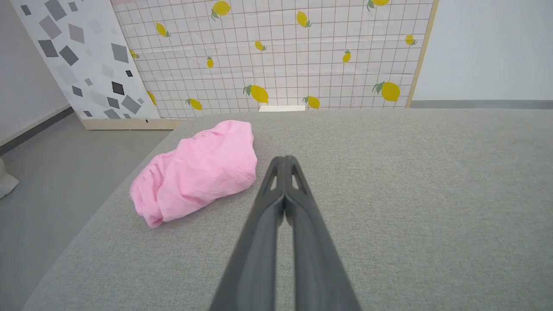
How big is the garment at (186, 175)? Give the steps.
Physical span ~ 15.3 cm
Endpoints: (132, 200), (252, 147)
Span in the image = sqrt((252 - 132)**2 + (200 - 147)**2) = 131 px
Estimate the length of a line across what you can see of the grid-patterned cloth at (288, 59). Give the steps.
Physical span ~ 123.0 cm
Endpoints: (135, 59), (418, 59)
Span in the image = 418 - 135 = 283 px
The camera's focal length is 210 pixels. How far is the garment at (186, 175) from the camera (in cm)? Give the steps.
Distance = focal length * physical span / span in the image = 210 * 15.3 / 131 = 24.5 cm
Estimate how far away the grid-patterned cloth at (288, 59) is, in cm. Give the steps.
Distance = focal length * physical span / span in the image = 210 * 123.0 / 283 = 91.3 cm
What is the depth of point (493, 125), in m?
0.38
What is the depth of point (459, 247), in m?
0.21
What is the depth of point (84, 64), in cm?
101.0
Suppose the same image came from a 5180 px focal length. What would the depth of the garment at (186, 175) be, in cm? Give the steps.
Distance = focal length * physical span / span in the image = 5180 * 15.3 / 131 = 605.0 cm
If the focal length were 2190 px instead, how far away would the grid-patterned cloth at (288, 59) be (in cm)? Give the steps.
Distance = focal length * physical span / span in the image = 2190 * 123.0 / 283 = 951.8 cm
